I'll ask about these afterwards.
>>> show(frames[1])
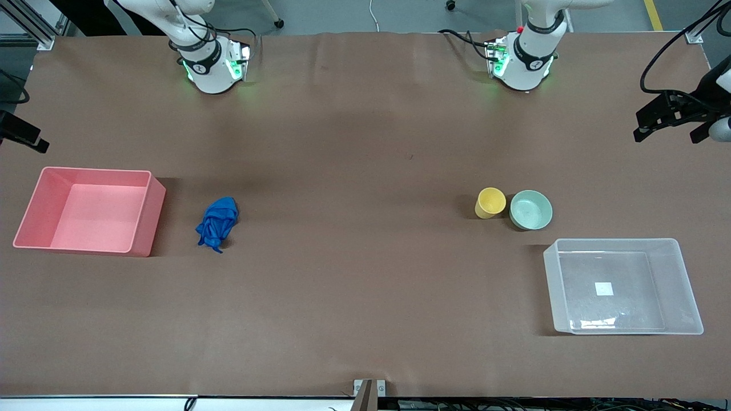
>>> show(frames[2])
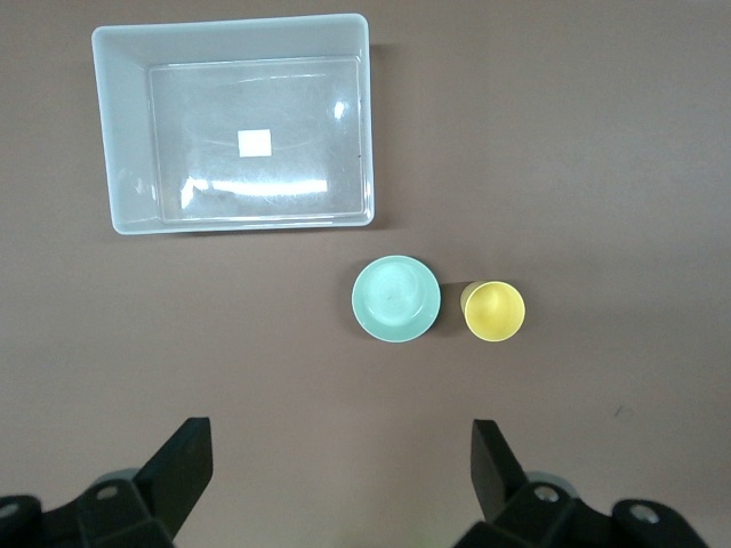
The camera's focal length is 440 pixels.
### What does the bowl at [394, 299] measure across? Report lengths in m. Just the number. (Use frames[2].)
0.126

